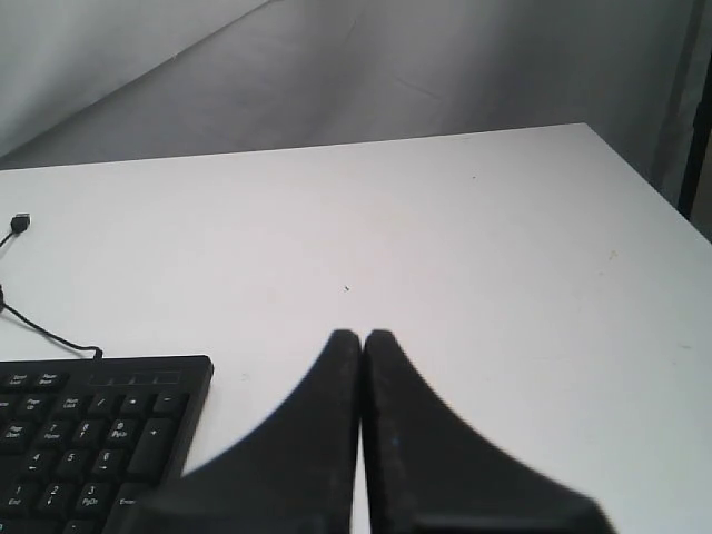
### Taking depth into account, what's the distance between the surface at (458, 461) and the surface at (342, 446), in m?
0.015

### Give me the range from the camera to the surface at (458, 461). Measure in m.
0.066

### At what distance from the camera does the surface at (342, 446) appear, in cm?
7.0

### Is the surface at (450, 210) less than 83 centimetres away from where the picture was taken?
yes

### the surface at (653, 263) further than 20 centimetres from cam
yes

